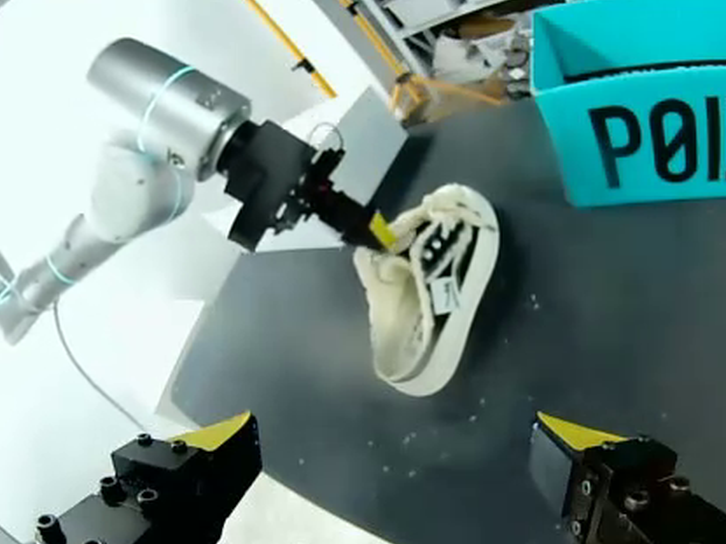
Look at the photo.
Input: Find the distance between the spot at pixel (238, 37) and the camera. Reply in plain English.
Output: Looks like 168.7 cm.
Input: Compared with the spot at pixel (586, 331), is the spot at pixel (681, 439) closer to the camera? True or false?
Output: true
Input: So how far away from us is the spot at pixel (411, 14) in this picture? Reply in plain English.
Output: 194.4 cm from the camera.
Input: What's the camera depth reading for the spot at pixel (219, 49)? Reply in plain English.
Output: Maybe 163.3 cm.
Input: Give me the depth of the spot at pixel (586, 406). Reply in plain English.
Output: Roughly 24.9 cm.
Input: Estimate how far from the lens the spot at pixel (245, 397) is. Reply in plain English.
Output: Close to 54.6 cm.
